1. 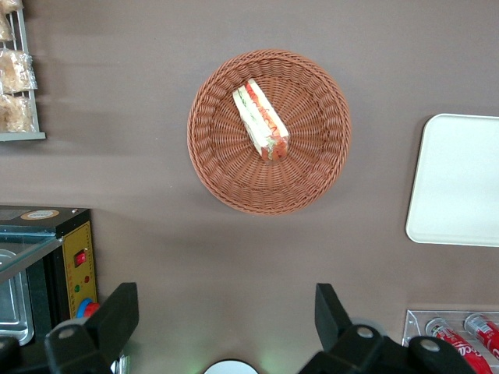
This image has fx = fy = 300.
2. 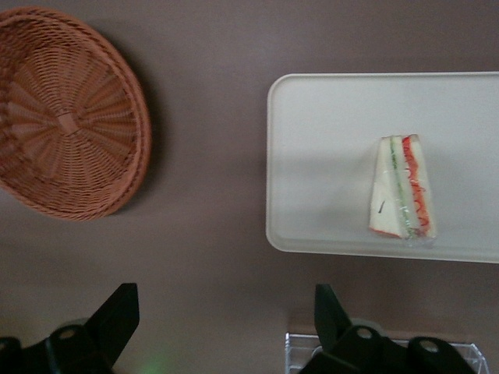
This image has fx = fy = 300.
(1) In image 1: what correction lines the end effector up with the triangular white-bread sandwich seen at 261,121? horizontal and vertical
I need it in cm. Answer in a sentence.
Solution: To center the triangular white-bread sandwich seen at 261,121 on the tool axis, the gripper moves 3.0 centimetres right and 10.9 centimetres up.
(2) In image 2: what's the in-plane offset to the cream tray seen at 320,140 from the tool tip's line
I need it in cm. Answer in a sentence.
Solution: To center the cream tray seen at 320,140 on the tool axis, the gripper moves 11.3 centimetres right and 7.8 centimetres up.
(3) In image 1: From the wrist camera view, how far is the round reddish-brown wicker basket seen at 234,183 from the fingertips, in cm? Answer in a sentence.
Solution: The distance separating the round reddish-brown wicker basket seen at 234,183 from the fingertips is 43.8 centimetres.
